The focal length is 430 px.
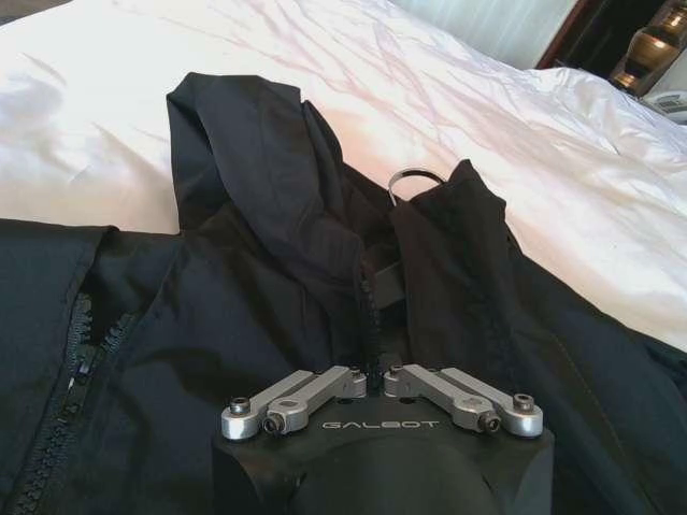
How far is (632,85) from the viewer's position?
2.112 m

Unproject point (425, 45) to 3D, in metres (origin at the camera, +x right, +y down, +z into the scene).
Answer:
(0.197, -0.511, 1.024)

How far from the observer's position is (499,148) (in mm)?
619

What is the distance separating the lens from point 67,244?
194mm

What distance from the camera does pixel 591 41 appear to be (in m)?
3.068

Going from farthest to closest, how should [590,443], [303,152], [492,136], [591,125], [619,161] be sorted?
[591,125]
[619,161]
[492,136]
[303,152]
[590,443]

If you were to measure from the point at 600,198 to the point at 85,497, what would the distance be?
2.265 ft

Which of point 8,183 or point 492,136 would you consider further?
point 492,136

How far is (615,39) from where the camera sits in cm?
299.4

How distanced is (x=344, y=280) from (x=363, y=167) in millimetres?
225

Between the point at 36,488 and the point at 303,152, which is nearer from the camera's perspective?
the point at 36,488

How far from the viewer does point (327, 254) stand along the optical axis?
0.239 meters

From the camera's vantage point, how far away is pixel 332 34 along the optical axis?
790 mm

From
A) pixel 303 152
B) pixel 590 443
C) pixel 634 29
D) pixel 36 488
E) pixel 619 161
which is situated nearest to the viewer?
pixel 36 488

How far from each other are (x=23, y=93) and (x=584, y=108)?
1335mm

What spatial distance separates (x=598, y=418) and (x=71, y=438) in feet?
0.829

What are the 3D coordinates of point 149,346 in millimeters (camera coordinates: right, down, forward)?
(-84, 39, 184)

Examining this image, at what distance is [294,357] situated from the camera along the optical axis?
0.702 feet

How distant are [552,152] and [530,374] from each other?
24.70 inches

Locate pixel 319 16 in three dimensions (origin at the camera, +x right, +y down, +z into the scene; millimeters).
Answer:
(-48, -492, 867)

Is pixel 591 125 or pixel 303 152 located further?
pixel 591 125

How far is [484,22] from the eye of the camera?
313.8cm

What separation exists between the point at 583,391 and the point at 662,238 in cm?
49.8
